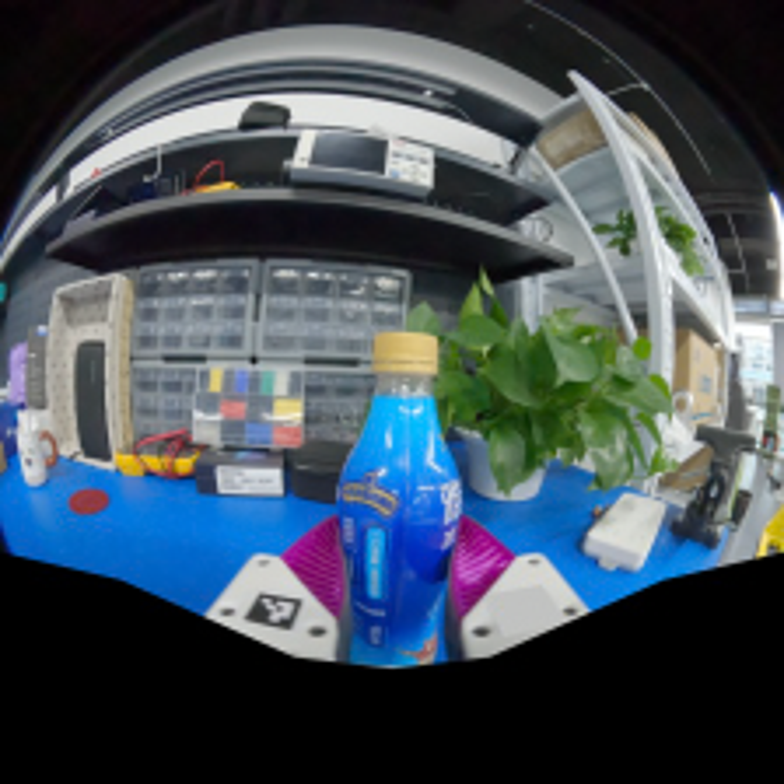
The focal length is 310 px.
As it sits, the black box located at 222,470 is 5.4 cm tall.
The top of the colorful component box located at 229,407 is 17.7 cm above the table.
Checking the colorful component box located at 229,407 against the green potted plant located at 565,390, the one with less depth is the green potted plant.
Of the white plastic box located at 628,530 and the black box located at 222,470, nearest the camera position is the white plastic box.
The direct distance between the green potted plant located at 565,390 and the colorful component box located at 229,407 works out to 47.9 cm.
